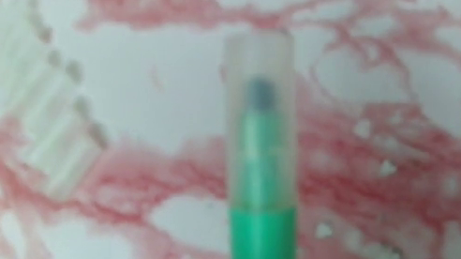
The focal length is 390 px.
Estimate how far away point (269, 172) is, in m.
0.076
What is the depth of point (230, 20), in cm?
17.9
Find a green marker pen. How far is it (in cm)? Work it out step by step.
Location: (260, 57)
Opposite edges: (232, 240), (295, 239)
Apparent span = sqrt((295 - 232)**2 + (240 - 239)**2) = 63 px
Real span ~ 1.3 cm
Depth = focal length * real span / apparent span = 390 * 1.3 / 63 = 8.0 cm
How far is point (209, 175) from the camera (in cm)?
16.8
